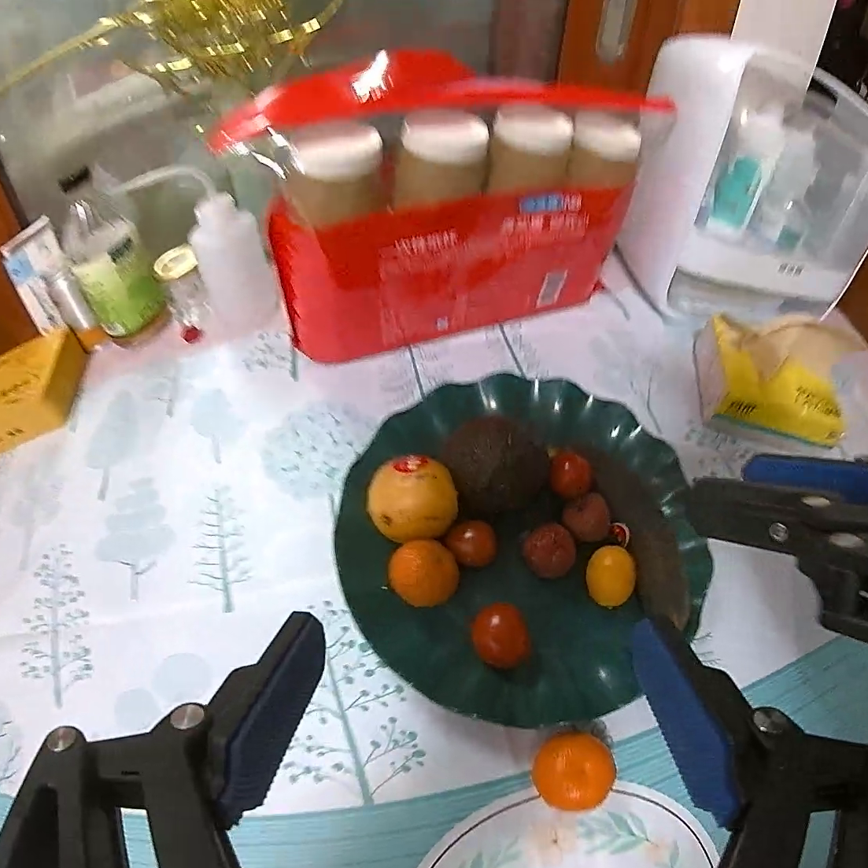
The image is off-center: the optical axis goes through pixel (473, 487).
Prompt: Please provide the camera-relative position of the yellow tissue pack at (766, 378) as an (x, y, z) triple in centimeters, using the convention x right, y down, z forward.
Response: (23.8, -9.4, 33.4)

